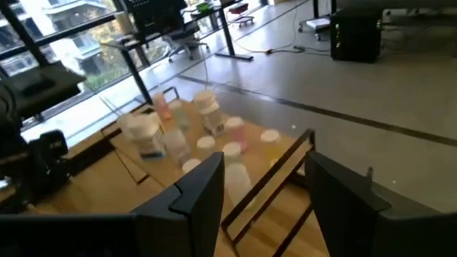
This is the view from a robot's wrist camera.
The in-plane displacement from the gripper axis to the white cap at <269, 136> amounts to 2.4 centimetres to the right and 9.7 centimetres down.
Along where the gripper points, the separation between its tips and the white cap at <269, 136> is 23.5 centimetres.
